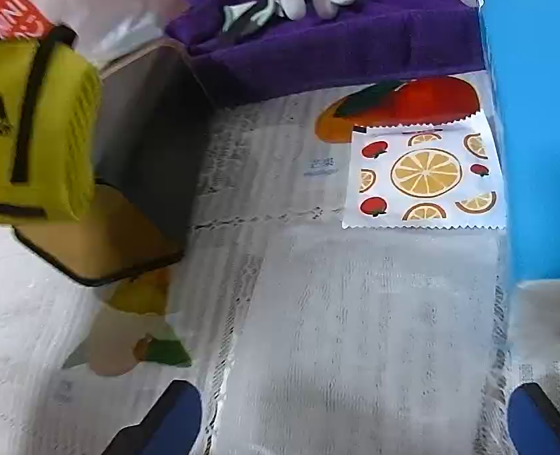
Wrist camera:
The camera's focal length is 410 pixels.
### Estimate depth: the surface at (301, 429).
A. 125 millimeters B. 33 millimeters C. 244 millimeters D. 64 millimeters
A

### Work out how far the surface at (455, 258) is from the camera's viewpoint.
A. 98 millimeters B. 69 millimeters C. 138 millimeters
C

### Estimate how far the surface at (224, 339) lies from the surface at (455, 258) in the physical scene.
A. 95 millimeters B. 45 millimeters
A

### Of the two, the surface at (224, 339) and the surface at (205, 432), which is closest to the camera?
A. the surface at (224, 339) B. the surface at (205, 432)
B

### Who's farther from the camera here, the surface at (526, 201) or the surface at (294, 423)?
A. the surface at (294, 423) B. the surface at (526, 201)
A

